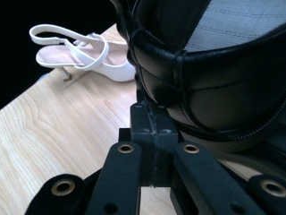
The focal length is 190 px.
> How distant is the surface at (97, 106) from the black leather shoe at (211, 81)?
I get 0.27 meters.
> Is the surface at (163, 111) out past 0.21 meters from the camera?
Nope
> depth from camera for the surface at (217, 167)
I'd estimate 0.06 meters.
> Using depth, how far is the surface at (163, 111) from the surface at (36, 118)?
That's roughly 0.32 meters.
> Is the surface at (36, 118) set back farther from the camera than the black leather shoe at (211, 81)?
Yep
